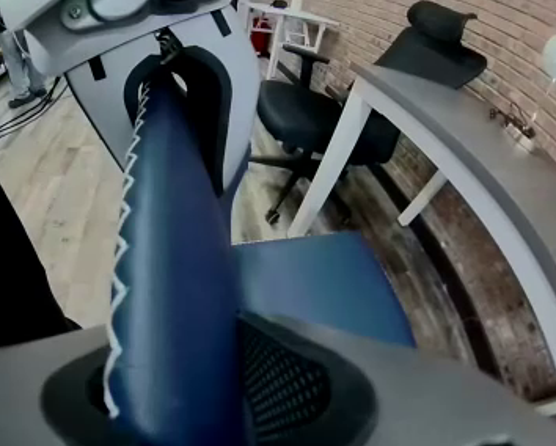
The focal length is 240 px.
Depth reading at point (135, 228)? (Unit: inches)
about 2.8 in
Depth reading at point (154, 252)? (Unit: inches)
about 2.7 in
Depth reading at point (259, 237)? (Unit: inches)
about 40.8 in
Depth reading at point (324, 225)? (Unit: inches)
about 45.7 in
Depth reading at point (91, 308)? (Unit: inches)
about 25.4 in
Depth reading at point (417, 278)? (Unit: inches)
about 44.4 in
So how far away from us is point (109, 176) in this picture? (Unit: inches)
about 38.5 in
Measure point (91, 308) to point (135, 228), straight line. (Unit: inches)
about 34.5 in
